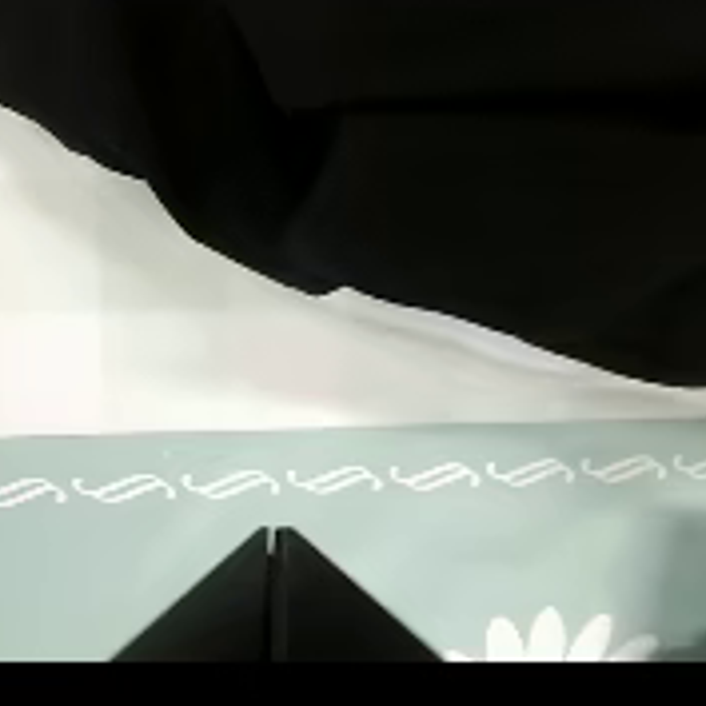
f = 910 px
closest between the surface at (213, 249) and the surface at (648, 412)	The surface at (213, 249).
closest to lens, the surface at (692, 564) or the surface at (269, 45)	The surface at (269, 45).
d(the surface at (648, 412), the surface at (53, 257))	8.6 inches.
